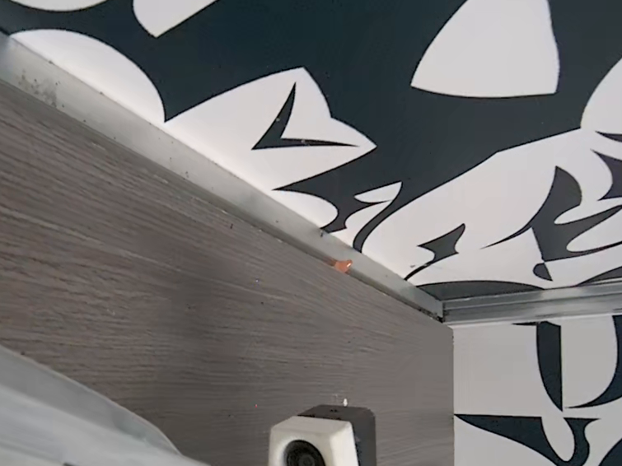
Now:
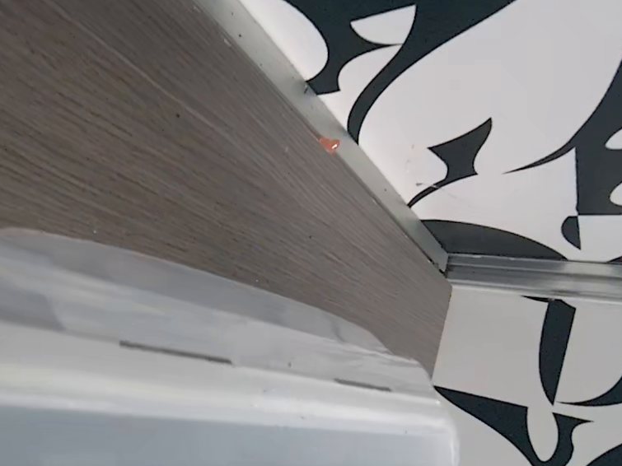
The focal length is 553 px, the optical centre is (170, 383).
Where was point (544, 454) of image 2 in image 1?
[566, 454]
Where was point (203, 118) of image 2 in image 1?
[271, 294]
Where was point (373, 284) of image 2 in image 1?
[394, 354]
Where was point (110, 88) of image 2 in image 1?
[222, 305]
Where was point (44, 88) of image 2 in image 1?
[193, 325]
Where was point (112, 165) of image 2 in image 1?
[230, 353]
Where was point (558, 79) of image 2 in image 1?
[509, 198]
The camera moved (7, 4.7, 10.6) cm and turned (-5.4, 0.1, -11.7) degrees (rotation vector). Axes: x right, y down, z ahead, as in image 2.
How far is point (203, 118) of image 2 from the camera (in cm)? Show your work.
Same point in image 1: (271, 294)
Lens distortion: small, but non-square pixels can throw off triangulation
Depth by eye ≈ 28.5 cm
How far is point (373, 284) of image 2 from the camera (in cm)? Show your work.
Same point in image 1: (394, 354)
Lens distortion: small, but non-square pixels can throw off triangulation
Depth by eye ≈ 50.3 cm
